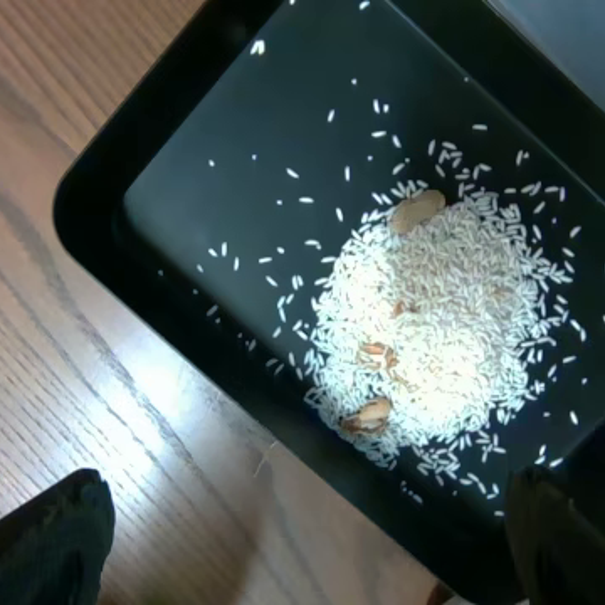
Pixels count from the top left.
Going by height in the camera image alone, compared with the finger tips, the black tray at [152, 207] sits higher.
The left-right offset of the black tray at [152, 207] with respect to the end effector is 0.073 m left.
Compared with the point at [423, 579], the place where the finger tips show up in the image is higher.
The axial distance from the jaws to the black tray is 0.187 m.
